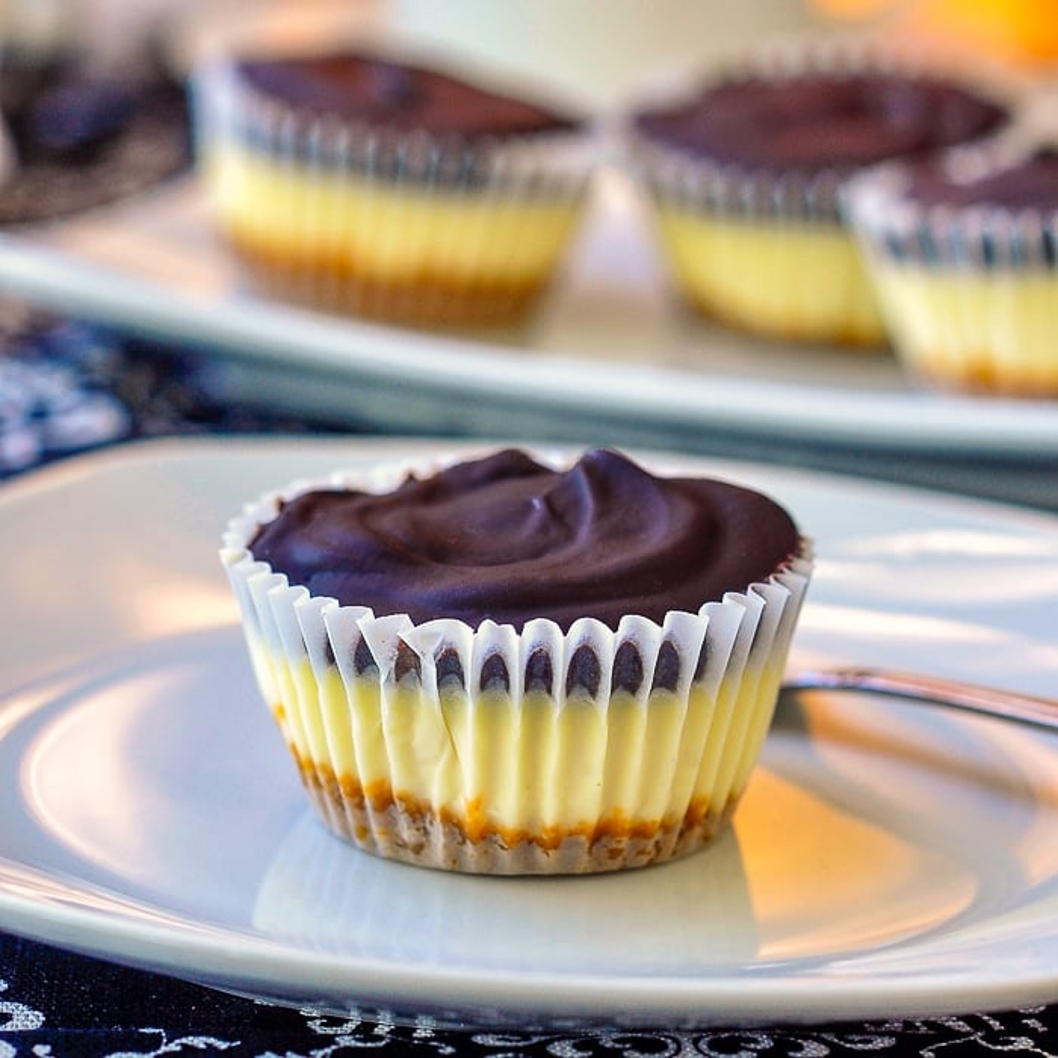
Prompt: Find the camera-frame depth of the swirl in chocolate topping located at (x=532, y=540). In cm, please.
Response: 36.8 cm

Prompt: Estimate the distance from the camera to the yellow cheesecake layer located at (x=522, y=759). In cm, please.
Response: 35.9 cm

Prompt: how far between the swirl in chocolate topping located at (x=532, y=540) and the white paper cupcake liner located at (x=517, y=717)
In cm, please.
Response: 2.3 cm

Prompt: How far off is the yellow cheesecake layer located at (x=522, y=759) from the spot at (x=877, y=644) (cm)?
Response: 8.0 cm

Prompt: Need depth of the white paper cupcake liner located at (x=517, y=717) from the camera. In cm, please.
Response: 35.8 cm

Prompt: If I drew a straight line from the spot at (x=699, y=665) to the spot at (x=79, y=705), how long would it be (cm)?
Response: 8.5 cm

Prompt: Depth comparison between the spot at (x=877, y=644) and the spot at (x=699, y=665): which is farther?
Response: the spot at (x=877, y=644)

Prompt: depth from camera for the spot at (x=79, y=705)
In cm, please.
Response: 39.5 cm

